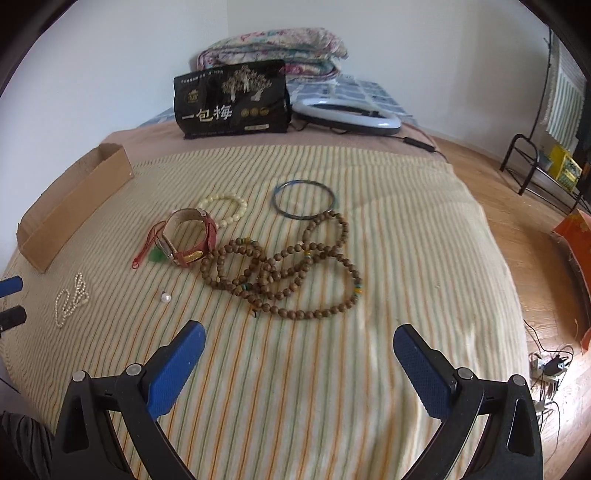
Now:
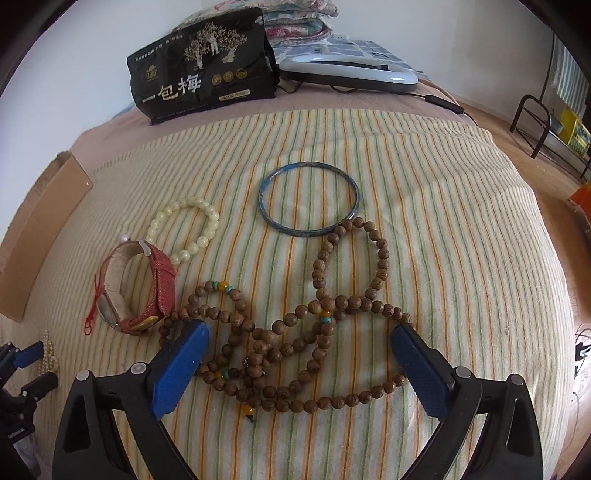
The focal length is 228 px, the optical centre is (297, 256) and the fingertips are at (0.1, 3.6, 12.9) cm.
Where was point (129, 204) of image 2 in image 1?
[175, 192]
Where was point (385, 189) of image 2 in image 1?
[353, 198]
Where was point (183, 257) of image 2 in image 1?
[222, 224]
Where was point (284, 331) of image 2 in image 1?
[281, 259]
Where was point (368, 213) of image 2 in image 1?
[339, 210]
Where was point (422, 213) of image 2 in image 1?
[375, 212]
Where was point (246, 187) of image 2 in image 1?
[265, 190]
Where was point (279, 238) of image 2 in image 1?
[284, 219]
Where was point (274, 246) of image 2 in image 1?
[281, 223]
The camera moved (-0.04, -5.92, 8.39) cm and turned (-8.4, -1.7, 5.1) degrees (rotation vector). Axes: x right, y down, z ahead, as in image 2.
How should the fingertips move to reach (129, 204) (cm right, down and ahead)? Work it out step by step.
Match in image 1: (175, 192)
Lens distortion: too large to triangulate
Estimated depth ~ 17.7 cm
Right of the camera ~ -16.8 cm
Down from the camera ~ -5.2 cm
Offset = (right, down, depth) - fingertips = (-16.8, -5.2, 17.7) - (0.1, 3.6, 12.9) = (-16.9, -8.8, 4.8) cm
If I closed now, would that point be between the fingertips? no
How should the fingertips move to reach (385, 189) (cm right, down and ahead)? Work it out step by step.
Match in image 1: (353, 198)
Lens distortion: small
Without the rotation = (353, 198) rotated by (8.4, 1.7, -5.1) degrees = (356, 155)
Parallax in y = 155 - 189 = -34 px
Pixels from centre = 155 - 256 = -101 px
Depth = (focal length * move down - pixels from centre * move ahead) / parallax = (228 * (-5.92) - (-101) * 8.39) / (-34) = (-1349.76 - (-847.39)) / (-34) = -502.37 / (-34) = 14.8 cm
Right of the camera ~ 6.3 cm
Down from the camera ~ -4.7 cm
Offset = (right, down, depth) - fingertips = (6.3, -4.7, 14.8) - (0.1, 3.6, 12.9) = (6.2, -8.3, 1.9) cm
If I closed now, would that point be between the fingertips? no
